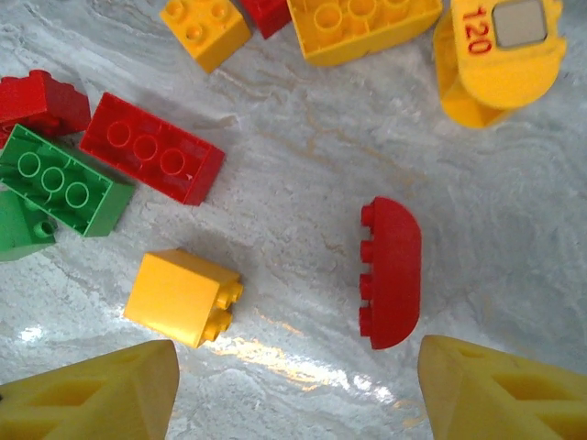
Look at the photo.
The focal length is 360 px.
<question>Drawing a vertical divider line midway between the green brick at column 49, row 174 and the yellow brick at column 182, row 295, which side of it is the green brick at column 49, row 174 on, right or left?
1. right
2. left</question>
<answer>2</answer>
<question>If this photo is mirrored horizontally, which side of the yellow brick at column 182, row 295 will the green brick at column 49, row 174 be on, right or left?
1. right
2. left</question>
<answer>1</answer>
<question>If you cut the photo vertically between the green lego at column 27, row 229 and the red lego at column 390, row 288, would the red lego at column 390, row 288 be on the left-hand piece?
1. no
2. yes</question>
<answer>1</answer>
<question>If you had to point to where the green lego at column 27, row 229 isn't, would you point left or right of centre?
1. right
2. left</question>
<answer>1</answer>
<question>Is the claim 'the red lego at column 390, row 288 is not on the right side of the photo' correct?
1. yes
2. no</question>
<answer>2</answer>
